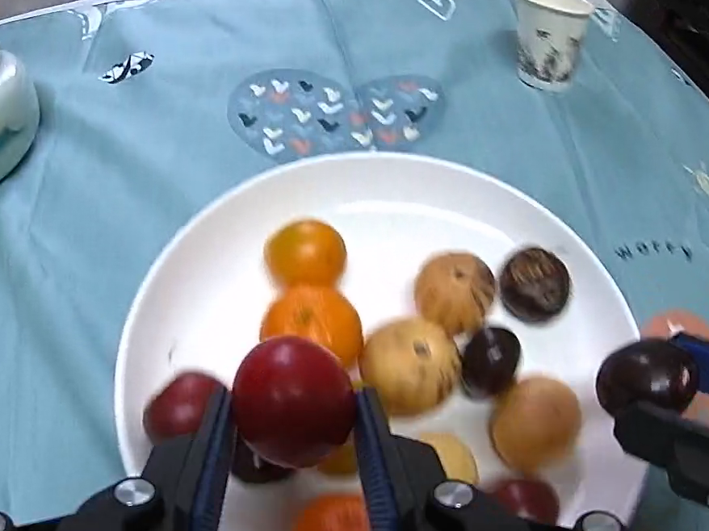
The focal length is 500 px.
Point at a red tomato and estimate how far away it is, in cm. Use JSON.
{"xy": [293, 396], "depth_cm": 10.7}
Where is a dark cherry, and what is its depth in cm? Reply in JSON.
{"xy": [652, 371], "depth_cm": 10.7}
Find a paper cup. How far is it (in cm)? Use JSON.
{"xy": [549, 18], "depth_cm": 32.7}
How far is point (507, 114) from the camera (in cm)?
35.4
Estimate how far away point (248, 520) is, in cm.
19.2
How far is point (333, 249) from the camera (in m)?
0.238
